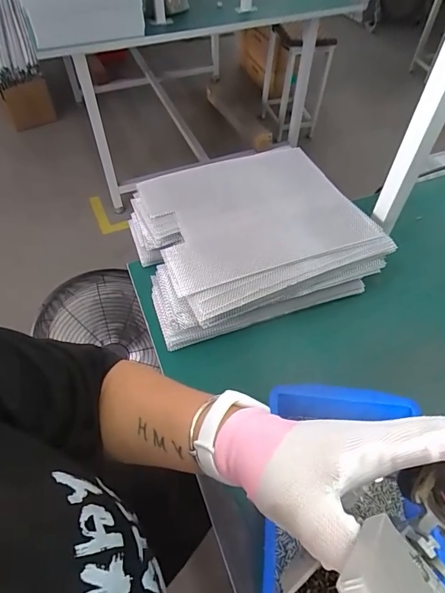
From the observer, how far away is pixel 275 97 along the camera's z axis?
2097 mm

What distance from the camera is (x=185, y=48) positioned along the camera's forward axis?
2.18 meters

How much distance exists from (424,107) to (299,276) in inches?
10.53

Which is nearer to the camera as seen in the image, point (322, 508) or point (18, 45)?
point (322, 508)

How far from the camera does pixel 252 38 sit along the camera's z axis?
2233mm

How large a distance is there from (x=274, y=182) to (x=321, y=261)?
0.19 m

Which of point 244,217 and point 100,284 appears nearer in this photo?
point 244,217

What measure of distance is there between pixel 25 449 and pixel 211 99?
2.50m

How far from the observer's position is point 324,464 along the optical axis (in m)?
0.22

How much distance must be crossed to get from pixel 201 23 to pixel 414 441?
1.55m

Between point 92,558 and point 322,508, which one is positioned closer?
point 322,508

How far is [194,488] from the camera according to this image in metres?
0.70

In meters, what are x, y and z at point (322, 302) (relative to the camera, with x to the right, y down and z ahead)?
(0.160, 0.009, 0.625)

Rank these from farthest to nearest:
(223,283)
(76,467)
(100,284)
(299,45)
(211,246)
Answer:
1. (299,45)
2. (100,284)
3. (211,246)
4. (223,283)
5. (76,467)

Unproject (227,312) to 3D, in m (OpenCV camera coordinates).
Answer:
(0.007, 0.023, 0.539)

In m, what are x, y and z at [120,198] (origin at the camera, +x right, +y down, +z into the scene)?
(-0.463, -0.446, 1.766)

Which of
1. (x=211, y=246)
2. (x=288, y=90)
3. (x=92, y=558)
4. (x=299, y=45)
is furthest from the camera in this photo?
(x=288, y=90)

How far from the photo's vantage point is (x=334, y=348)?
0.66 m

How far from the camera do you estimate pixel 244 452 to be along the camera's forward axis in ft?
0.83

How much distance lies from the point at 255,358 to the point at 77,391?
13.93 inches

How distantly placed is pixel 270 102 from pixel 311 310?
1.88m

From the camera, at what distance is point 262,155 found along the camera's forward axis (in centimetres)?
72.3

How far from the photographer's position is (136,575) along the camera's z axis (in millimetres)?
259
